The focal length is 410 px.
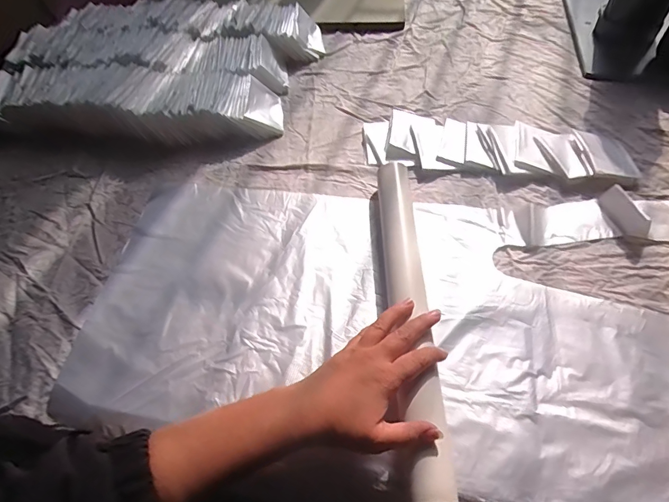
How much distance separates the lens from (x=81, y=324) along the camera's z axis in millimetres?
430

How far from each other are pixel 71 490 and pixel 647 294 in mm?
531

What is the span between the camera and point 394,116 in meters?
0.593

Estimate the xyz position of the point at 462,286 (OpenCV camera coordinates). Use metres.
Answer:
(0.138, 0.038, 0.453)

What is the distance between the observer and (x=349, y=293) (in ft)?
1.483

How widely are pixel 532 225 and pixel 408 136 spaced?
0.199m

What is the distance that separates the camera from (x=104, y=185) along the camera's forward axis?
54.3cm

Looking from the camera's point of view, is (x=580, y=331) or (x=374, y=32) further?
(x=374, y=32)

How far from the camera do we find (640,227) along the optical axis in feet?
1.526

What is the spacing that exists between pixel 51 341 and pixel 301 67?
1.806 feet

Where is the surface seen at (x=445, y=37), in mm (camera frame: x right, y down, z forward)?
(194, -376, 732)

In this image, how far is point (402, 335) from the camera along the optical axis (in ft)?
1.211

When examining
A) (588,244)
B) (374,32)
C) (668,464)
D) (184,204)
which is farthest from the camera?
(374,32)

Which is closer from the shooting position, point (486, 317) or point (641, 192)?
point (486, 317)

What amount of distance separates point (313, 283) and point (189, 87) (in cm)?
35.5

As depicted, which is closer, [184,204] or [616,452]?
[616,452]

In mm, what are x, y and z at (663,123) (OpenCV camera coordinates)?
(452, -176, 583)

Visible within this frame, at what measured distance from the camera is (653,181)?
0.524 meters

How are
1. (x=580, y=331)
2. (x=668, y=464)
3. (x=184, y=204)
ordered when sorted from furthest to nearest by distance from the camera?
(x=184, y=204), (x=580, y=331), (x=668, y=464)

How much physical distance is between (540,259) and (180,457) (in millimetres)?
409

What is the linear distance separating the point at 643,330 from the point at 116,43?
795mm

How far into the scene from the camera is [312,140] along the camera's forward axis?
60.0 cm

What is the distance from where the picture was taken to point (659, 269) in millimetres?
456
